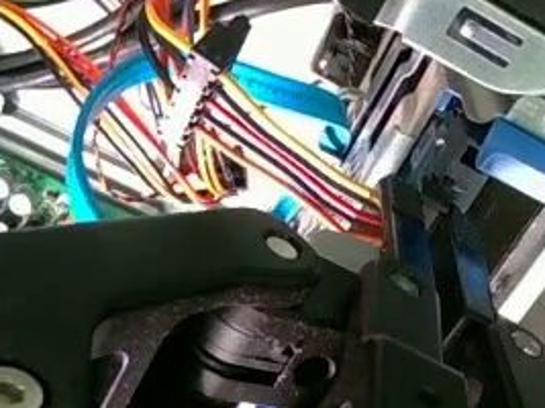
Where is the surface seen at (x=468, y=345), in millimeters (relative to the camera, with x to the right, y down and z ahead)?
(31, 22, 124)

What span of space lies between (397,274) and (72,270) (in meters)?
0.051

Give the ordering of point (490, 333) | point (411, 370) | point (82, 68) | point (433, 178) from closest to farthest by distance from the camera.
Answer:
point (411, 370) < point (490, 333) < point (433, 178) < point (82, 68)

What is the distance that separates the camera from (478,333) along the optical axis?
0.123 m

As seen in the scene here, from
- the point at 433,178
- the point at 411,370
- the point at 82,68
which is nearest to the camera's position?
the point at 411,370

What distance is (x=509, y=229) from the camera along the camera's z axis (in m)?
0.159

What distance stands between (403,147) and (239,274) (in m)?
0.070

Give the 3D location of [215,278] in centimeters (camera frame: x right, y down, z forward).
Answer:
(-0.7, 0.9, 10.0)

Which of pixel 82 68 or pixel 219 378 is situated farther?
pixel 82 68

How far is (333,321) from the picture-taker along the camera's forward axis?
0.372ft

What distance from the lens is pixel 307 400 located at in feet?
0.373

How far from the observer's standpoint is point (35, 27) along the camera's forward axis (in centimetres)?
23.6

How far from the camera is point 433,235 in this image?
0.484ft

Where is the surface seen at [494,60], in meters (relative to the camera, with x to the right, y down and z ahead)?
(0.036, -0.023, 0.131)

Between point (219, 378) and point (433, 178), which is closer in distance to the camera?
point (219, 378)

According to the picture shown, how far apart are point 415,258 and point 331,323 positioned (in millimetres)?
24

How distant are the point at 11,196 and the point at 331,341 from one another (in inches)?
9.30

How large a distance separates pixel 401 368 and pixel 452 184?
0.233 feet

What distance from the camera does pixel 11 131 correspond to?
12.70 inches

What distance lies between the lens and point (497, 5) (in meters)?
0.127

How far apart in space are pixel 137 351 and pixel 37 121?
0.790ft

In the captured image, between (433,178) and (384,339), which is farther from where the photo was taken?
(433,178)

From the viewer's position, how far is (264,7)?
228 mm
